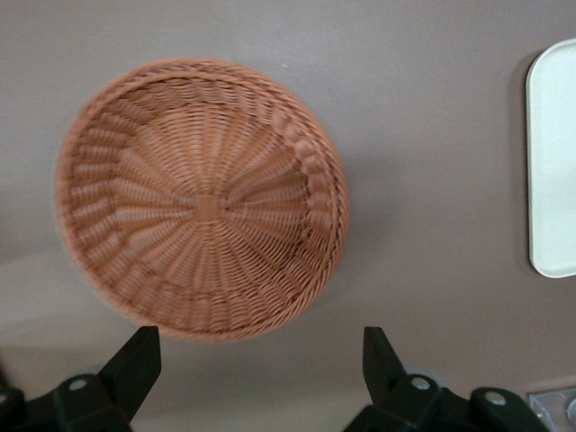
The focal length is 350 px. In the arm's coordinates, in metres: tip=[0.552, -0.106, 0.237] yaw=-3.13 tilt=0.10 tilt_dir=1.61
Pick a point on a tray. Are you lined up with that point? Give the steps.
Tray: at (550, 161)
Where the gripper would land: (277, 212)
Gap right in the image ~ 0.307 m
Gap up in the image ~ 0.050 m
Image right, in the arm's axes = (cos(yaw), sin(yaw)) = (cos(-3.13), sin(-3.13)) = (-1.000, -0.012)
Image up, in the arm's axes = (-sin(yaw), cos(yaw)) = (0.012, -1.000)
Move = gap right * image right + gap up * image up = 0.307 * (-1.000, -0.012) + 0.050 * (0.012, -1.000) = (-0.306, -0.054) m
New position = tip + move = (0.552, -0.106) + (-0.306, -0.054) = (0.246, -0.160) m
Distance to move = sqrt((-0.306)**2 + (-0.054)**2) = 0.311 m
Lined up (within 0.02 m)? 0.311 >= 0.02, so no
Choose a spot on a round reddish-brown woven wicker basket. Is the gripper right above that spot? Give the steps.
Round reddish-brown woven wicker basket: at (202, 197)
Where the gripper would land: (277, 212)
Gap right in the image ~ -0.081 m
Gap up in the image ~ 0.018 m
Image right, in the arm's axes = (cos(yaw), sin(yaw)) = (cos(-3.13), sin(-3.13)) = (-1.000, -0.012)
Image up, in the arm's axes = (-sin(yaw), cos(yaw)) = (0.012, -1.000)
Move = gap right * image right + gap up * image up = -0.081 * (-1.000, -0.012) + 0.018 * (0.012, -1.000) = (0.081, -0.017) m
New position = tip + move = (0.552, -0.106) + (0.081, -0.017) = (0.633, -0.123) m
Distance to move = sqrt(0.081**2 + (-0.017)**2) = 0.083 m
Lined up (within 0.02 m)? 0.083 >= 0.02, so no
